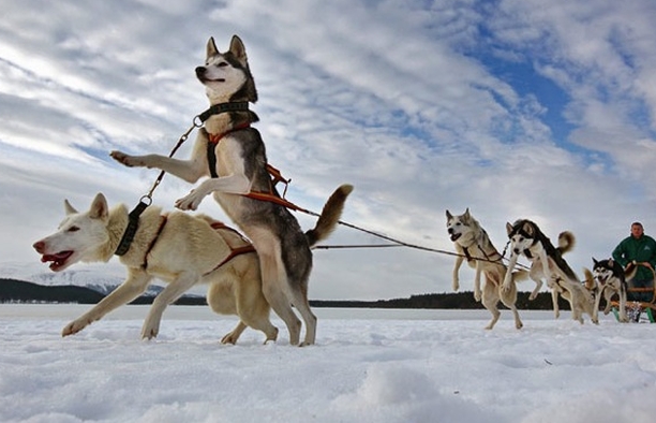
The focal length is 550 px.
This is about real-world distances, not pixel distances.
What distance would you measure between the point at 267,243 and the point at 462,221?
17.9ft

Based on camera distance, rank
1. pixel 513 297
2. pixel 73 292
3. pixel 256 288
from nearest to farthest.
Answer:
pixel 256 288, pixel 513 297, pixel 73 292

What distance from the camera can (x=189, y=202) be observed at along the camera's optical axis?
13.9 ft

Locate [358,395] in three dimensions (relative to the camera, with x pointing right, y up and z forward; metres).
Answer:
(0.10, -0.61, 1.81)

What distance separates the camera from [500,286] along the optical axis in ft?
31.1

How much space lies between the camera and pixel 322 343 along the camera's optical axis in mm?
5134

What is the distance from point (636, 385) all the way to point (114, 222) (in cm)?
399

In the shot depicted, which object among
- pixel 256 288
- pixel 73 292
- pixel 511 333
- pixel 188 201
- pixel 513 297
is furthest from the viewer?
pixel 73 292

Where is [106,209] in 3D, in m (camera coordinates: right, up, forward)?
(-1.90, 0.01, 4.69)

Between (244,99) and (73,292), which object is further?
(73,292)

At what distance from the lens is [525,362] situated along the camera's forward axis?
10.0 ft

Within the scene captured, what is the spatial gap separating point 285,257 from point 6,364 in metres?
2.40

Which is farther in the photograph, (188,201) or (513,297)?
(513,297)

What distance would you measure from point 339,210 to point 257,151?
42.0 inches

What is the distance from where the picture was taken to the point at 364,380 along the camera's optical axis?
2009 millimetres

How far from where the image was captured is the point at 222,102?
4.77m

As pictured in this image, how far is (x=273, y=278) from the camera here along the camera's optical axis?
4858mm

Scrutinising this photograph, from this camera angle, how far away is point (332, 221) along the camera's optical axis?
5.34m

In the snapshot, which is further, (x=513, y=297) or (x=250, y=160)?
(x=513, y=297)

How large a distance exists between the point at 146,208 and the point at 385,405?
12.3 feet

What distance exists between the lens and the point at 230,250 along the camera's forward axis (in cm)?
494

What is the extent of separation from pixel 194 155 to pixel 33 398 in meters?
3.16

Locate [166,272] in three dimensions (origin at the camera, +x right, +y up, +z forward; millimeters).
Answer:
(-1391, -522, 4707)
